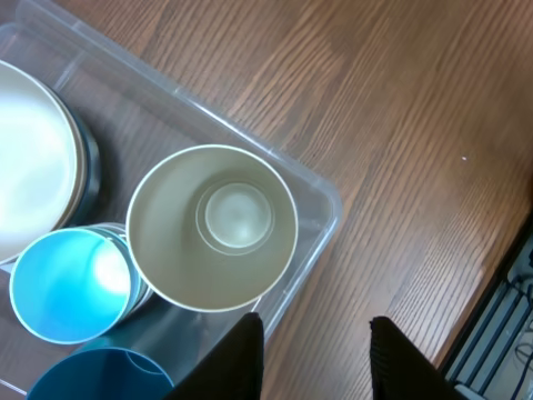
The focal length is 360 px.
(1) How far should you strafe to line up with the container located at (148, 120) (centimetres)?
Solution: left: 18.1
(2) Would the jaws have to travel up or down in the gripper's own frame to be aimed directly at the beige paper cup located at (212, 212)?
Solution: down
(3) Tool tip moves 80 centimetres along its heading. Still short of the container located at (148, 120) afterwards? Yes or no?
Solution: No
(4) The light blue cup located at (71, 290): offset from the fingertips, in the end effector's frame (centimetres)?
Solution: left: 19.3 / down: 11.4 / forward: 14.9
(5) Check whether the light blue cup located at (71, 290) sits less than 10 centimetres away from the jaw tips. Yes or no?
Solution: No
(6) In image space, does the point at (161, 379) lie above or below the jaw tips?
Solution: Below
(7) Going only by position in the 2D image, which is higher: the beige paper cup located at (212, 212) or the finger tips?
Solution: The beige paper cup located at (212, 212)
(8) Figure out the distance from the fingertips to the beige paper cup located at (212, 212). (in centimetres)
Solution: 31.6
